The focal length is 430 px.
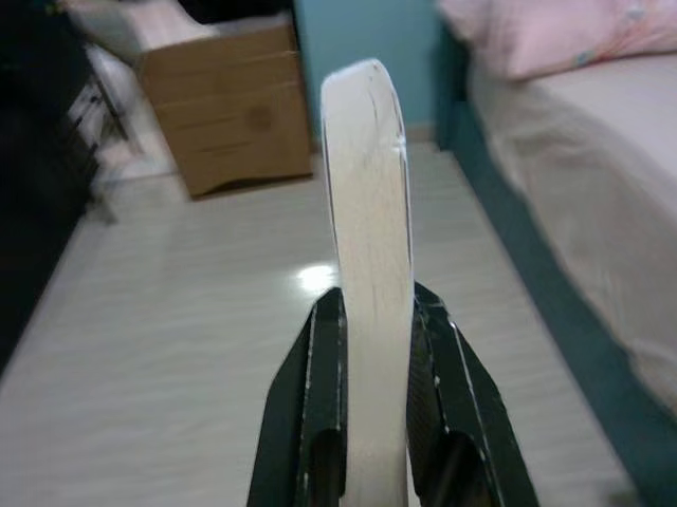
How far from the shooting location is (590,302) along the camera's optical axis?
2.431ft

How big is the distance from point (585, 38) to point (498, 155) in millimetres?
275

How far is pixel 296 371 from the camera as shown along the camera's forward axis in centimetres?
7.3

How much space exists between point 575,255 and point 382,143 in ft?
2.59

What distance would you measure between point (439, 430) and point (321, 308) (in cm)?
3.1

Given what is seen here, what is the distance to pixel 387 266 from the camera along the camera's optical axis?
82mm

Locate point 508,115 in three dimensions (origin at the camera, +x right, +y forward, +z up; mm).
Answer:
(355, 946, 304)

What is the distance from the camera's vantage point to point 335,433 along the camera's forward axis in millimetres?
65

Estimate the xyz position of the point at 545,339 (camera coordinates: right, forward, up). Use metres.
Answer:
(0.420, 0.913, -0.178)

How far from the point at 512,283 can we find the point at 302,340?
40.08 inches

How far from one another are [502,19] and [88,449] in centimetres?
119.4

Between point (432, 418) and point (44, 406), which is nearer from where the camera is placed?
point (432, 418)

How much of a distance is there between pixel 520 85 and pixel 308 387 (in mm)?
979

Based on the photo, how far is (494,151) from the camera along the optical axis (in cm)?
103.4

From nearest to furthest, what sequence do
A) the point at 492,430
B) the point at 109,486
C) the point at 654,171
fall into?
the point at 492,430, the point at 654,171, the point at 109,486

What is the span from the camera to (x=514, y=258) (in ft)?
3.38

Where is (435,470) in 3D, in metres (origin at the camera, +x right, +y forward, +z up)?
(0.014, 0.068, -0.034)

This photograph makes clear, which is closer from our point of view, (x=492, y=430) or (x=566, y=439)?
(x=492, y=430)

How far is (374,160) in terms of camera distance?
86 mm

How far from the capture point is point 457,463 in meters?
0.07

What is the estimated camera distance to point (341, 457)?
0.220 ft

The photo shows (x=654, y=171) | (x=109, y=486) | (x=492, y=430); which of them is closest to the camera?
(x=492, y=430)

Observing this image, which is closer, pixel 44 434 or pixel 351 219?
pixel 351 219
